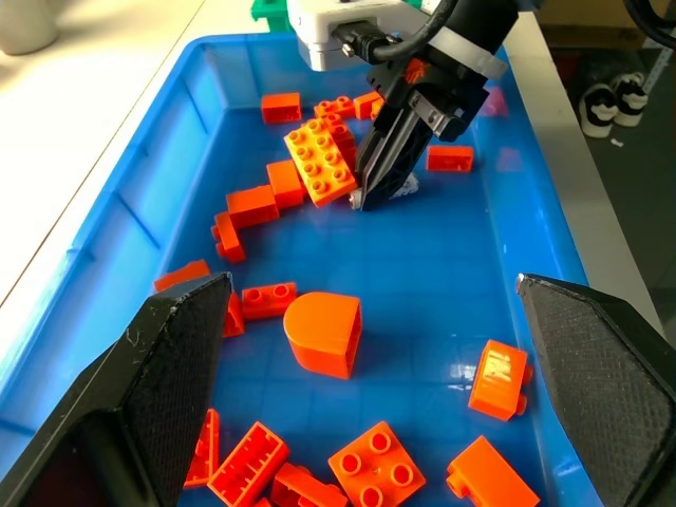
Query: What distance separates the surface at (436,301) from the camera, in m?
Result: approximately 0.225 metres
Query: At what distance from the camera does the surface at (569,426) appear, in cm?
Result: approximately 8.0 centimetres
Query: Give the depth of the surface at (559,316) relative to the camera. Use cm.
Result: approximately 8.3 centimetres
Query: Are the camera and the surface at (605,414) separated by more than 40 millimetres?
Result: yes
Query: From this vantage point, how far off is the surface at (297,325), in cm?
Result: approximately 19.0 centimetres
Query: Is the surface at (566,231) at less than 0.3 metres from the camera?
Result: yes
